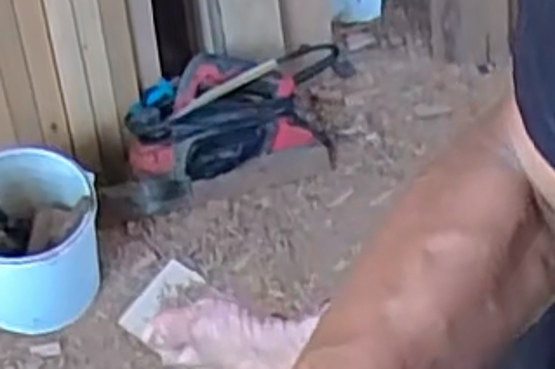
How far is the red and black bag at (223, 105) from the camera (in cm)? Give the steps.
Endpoints: (127, 159), (333, 142)
True span ≈ 29.9 cm
Span in pixels = √((333 − 127)² + (159 − 142)²) = 207 px
Focal length ≈ 1010 px
Distance from the camera = focal length × true span / span in pixels = 1010 × 29.9 / 207 = 145.9 cm
